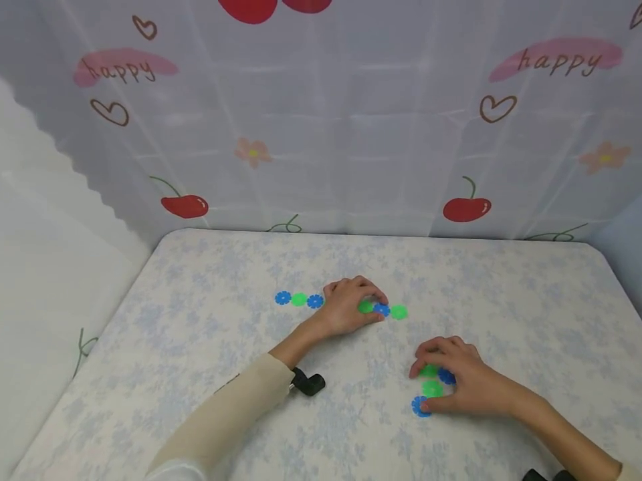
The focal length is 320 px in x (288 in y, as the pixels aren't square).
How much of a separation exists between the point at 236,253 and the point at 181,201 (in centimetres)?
17.6

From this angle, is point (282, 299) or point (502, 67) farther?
point (282, 299)

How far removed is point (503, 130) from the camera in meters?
0.498

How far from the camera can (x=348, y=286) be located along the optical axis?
22.92 inches

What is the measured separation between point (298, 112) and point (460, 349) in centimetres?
49.4

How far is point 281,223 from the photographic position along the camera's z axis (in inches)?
30.02

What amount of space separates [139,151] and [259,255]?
0.320 m

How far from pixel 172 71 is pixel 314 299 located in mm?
481

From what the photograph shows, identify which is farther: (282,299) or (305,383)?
(282,299)

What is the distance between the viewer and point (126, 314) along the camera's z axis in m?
0.661

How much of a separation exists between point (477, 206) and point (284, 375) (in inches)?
20.18

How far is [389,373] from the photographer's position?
527 millimetres

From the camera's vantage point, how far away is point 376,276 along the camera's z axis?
65.9 centimetres

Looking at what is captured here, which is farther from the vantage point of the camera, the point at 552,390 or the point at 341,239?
the point at 341,239

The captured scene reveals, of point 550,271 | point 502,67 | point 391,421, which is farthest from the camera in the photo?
point 550,271

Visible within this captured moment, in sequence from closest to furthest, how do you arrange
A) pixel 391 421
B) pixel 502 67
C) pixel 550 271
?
pixel 502 67 → pixel 391 421 → pixel 550 271

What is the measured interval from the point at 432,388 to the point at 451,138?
454mm

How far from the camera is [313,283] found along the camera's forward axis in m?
0.670

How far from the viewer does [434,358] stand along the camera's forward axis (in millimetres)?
477

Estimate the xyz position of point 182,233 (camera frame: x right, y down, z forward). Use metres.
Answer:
(-0.332, -0.018, 0.795)

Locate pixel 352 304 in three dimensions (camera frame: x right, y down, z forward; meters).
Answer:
(0.054, 0.123, 0.546)

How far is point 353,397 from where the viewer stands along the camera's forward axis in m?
0.510

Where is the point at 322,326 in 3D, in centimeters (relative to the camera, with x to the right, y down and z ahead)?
(0.3, 15.1, 50.2)
